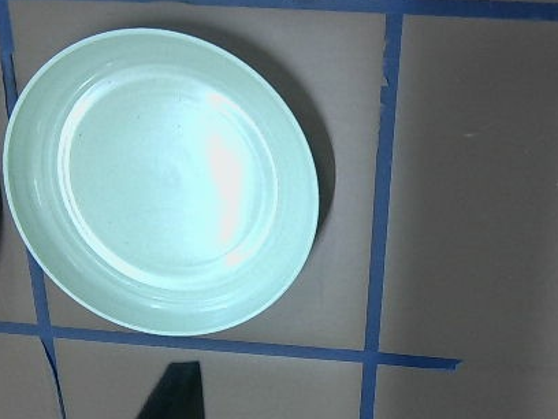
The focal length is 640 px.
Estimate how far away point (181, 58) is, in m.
0.375
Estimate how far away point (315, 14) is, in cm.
37.2
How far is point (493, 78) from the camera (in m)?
0.377
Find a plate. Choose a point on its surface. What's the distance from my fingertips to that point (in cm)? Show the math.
Where the fingertips would meet: at (392, 375), depth ~ 15.9 cm
Plate: at (162, 184), depth ~ 41.3 cm
Ahead = object depth - fingertip depth = 41.3 - 15.9 = 25.4 cm
Right of the fingertips ~ -13.1 cm
Down from the fingertips ~ -6.2 cm
Straight-line distance = sqrt(ahead**2 + right**2 + down**2) = sqrt(25.4**2 + (-13.1)**2 + (-6.2)**2) = 29.2 cm
